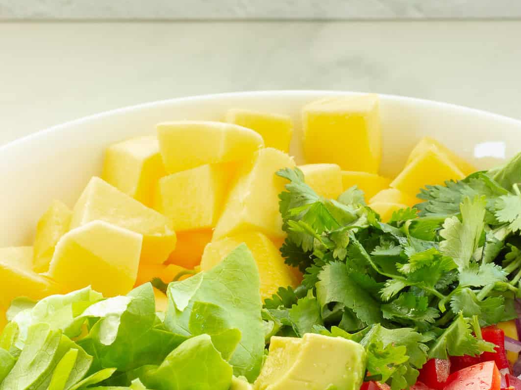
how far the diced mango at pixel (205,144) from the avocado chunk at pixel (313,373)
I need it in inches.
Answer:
About 4.3 inches.
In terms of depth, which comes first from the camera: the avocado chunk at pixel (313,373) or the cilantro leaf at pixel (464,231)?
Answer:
The avocado chunk, by the look of it.
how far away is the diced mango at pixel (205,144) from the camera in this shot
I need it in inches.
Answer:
It's 18.5 inches away.
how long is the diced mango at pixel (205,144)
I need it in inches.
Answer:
My estimate is 1.3 inches.
